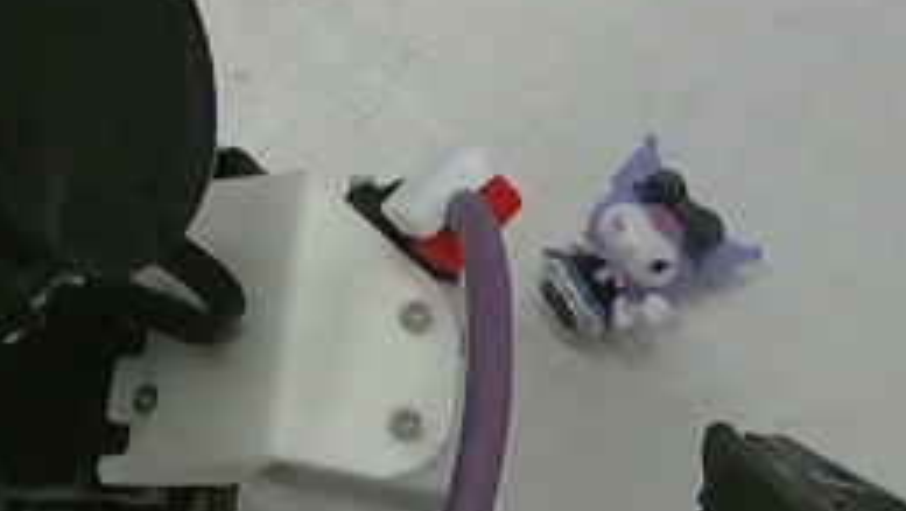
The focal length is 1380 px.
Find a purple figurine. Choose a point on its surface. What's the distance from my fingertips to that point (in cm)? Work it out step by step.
Where the fingertips would meet: pixel (318, 373), depth ≈ 14.9 cm
Purple figurine: pixel (652, 246), depth ≈ 42.9 cm
Forward = object depth - fingertip depth = 42.9 - 14.9 = 28.0 cm
Right of the fingertips ≈ 9.8 cm
Down from the fingertips ≈ -0.4 cm
Total distance = sqrt(forward^2 + right^2 + down^2) = sqrt(28.0^2 + 9.8^2 + (-0.4)^2) = 29.7 cm
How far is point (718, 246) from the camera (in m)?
0.442
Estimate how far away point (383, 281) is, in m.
0.246
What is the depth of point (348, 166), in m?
0.462
